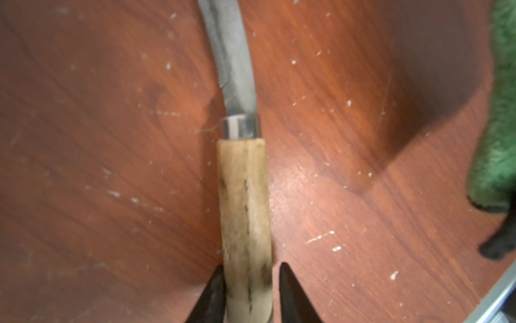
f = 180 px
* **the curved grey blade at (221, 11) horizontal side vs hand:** left
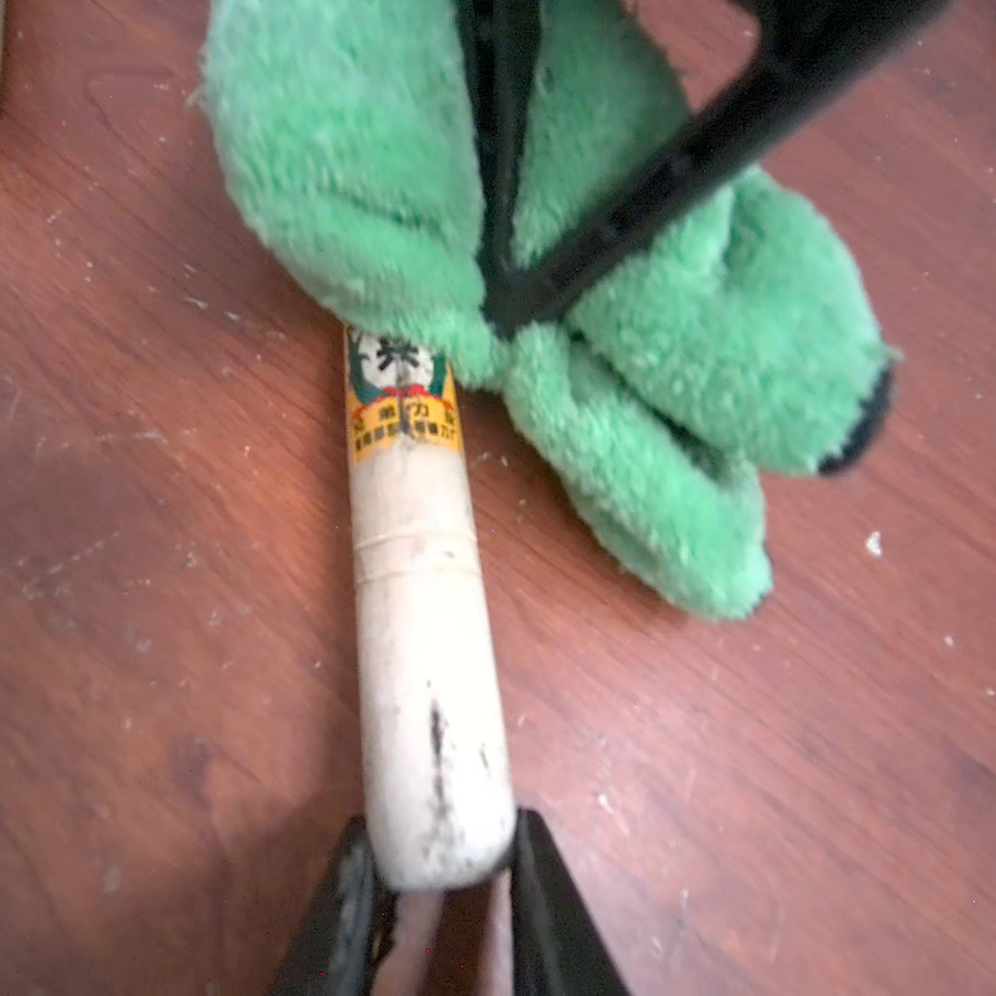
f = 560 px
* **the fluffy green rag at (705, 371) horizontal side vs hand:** right
